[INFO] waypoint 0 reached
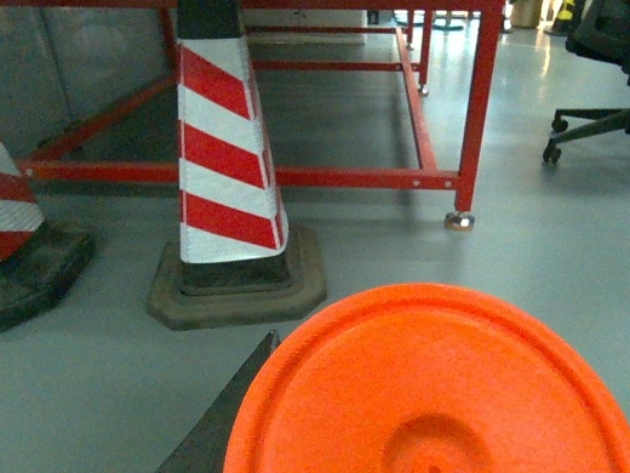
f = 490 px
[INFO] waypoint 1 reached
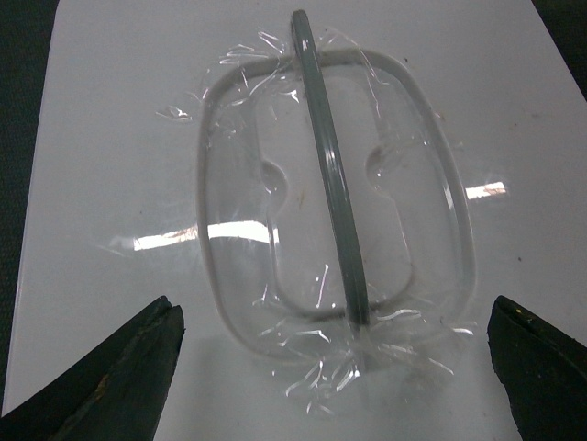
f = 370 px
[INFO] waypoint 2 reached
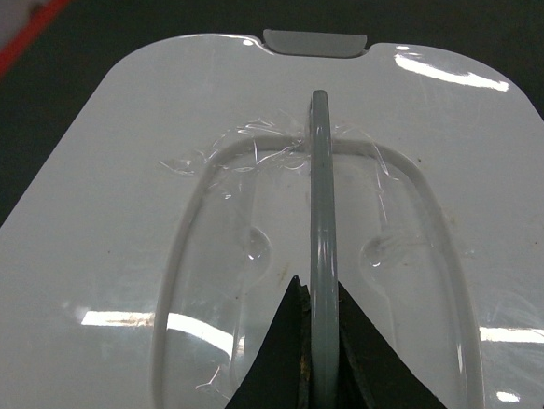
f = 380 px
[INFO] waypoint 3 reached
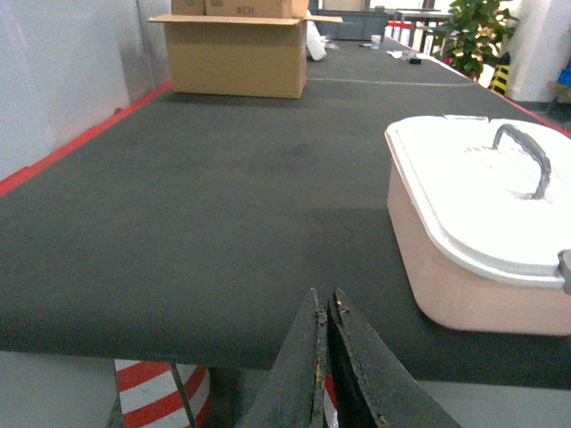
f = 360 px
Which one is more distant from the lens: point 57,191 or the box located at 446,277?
point 57,191
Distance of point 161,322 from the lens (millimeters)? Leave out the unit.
432
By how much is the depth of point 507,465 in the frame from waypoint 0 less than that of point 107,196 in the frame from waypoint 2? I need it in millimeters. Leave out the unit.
92
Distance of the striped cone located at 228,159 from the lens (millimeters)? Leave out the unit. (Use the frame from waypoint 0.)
931
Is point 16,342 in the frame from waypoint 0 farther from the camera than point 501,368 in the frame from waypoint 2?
yep
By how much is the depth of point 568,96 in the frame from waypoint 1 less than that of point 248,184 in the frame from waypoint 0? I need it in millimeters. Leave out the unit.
797
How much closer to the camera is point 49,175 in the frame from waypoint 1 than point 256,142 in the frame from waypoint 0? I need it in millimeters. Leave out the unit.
780
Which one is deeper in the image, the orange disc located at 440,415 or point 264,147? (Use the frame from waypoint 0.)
point 264,147
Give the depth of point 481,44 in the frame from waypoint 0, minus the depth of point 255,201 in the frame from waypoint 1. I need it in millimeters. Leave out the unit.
920
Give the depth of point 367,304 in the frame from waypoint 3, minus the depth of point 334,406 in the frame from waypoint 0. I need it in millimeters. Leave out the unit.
383
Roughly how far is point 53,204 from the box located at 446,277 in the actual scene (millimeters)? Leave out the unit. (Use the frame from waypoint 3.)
649
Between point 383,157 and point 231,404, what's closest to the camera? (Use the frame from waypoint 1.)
point 231,404
